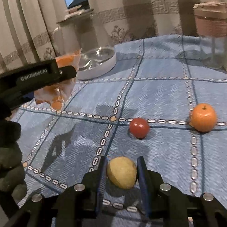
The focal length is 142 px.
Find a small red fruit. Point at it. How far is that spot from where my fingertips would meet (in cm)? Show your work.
Where the fingertips would meet: pixel (121, 164), depth: about 12.9 cm
Small red fruit: pixel (139, 127), depth: about 18.9 cm
Ahead = object depth - fingertip depth = 18.9 - 12.9 = 6.0 cm
Right of the fingertips: about 2.4 cm
Down from the fingertips: about -3.4 cm
Straight-line distance = sqrt(ahead^2 + right^2 + down^2) = sqrt(6.0^2 + 2.4^2 + (-3.4)^2) = 7.3 cm
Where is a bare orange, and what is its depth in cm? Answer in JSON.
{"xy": [203, 117], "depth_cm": 16.4}
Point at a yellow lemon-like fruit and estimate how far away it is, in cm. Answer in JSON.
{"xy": [121, 175], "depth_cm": 10.5}
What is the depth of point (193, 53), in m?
0.349
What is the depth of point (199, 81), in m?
0.255
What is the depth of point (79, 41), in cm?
34.7
